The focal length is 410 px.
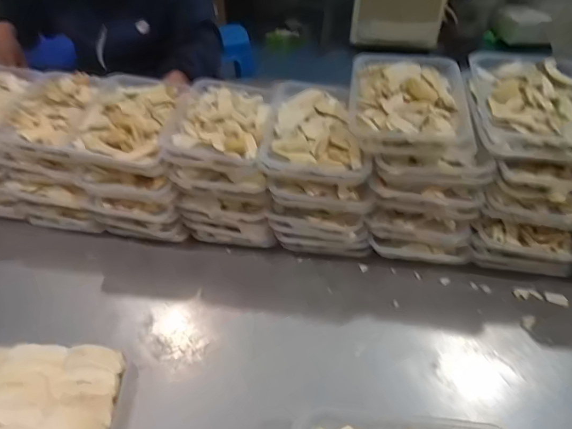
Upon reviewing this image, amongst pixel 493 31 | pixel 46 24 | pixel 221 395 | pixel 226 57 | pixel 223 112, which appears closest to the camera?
pixel 221 395

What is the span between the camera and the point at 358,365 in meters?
0.490

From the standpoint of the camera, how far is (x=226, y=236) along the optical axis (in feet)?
1.968

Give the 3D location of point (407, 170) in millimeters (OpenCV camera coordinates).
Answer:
(146, -54, 502)

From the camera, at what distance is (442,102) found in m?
0.508

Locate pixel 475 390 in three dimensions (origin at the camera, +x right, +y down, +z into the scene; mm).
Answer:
(217, 204, 486)

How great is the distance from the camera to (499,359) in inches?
19.80

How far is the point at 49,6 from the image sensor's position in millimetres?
1021

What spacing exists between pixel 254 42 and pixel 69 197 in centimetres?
227.7

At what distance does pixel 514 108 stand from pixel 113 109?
1.675ft

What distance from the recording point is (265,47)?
8.428 feet

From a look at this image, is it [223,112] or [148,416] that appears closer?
[148,416]

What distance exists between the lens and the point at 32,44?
1067mm

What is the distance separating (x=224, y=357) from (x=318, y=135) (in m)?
0.304

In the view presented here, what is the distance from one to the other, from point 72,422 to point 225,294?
23.0cm

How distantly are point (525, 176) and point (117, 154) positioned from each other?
49.7 centimetres

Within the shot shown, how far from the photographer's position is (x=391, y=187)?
52.4 centimetres

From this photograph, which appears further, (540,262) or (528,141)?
(540,262)

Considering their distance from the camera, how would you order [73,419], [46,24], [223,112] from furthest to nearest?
[46,24] > [223,112] > [73,419]

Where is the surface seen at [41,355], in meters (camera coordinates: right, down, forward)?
(-0.278, 0.160, 0.443)

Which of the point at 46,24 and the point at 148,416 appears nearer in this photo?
the point at 148,416

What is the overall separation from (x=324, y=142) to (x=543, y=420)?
395 millimetres

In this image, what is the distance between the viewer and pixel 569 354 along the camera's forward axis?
1.720ft
